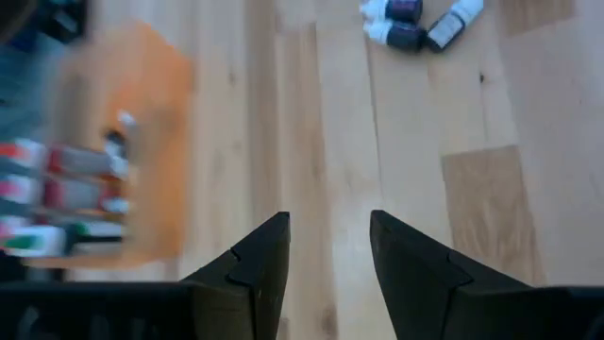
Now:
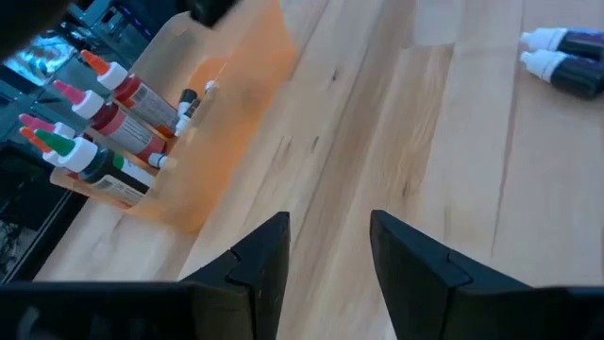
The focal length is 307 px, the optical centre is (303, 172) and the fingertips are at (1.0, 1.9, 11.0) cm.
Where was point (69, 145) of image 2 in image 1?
[36, 240]
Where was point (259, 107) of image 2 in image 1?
[179, 126]
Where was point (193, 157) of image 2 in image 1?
[146, 194]
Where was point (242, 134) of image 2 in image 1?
[176, 158]
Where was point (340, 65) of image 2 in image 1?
[231, 67]
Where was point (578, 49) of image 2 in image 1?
[399, 15]
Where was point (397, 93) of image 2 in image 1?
[285, 82]
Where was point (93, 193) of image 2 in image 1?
[72, 264]
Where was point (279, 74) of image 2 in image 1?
[184, 90]
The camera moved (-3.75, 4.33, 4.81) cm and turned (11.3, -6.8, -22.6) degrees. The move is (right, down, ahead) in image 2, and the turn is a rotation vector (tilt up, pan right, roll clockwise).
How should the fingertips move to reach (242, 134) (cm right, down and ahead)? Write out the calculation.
Same point in image 1: (176, 158)
Lens distortion: small
Without the rotation = (176, 158) rotated by (-11.3, 6.8, 22.6) degrees = (219, 178)
Parallax in y = 178 - 134 = 44 px
Pixels from centre = 178 - 172 = 6 px
Depth = (focal length * move down - pixels from centre * move ahead) / parallax = (307 * 4.33 - 6 * 4.81) / 44 = (1329.31 - 28.86) / 44 = 1300.45 / 44 = 29.6 cm
Right of the camera = (x - centre x) * depth / focal length = (242 - 303) * 29.6 / 307 = -5.9 cm
Down from the camera = (y - centre y) * depth / focal length = (134 - 172) * 29.6 / 307 = -3.7 cm
Offset = (right, down, depth) - fingertips = (-5.9, -3.7, 29.6) - (1.0, 1.9, 11.0) = (-6.9, -5.6, 18.6) cm
If I closed now, would that point be between the fingertips? no
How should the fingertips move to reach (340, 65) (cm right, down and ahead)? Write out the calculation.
Same point in image 1: (231, 67)
Lens distortion: small
Without the rotation = (231, 67) rotated by (-11.3, 6.8, 22.6) degrees = (302, 119)
Parallax in y = 119 - 65 = 54 px
Pixels from centre = 119 - 172 = -53 px
Depth = (focal length * move down - pixels from centre * move ahead) / parallax = (307 * 4.33 - (-53) * 4.81) / 54 = (1329.31 - (-254.93)) / 54 = 1584.24 / 54 = 29.3 cm
Right of the camera = (x - centre x) * depth / focal length = (340 - 303) * 29.3 / 307 = 3.5 cm
Down from the camera = (y - centre y) * depth / focal length = (65 - 172) * 29.3 / 307 = -10.2 cm
Offset = (right, down, depth) - fingertips = (3.5, -10.2, 29.3) - (1.0, 1.9, 11.0) = (2.5, -12.1, 18.3) cm
If I closed now, would that point be between the fingertips? no
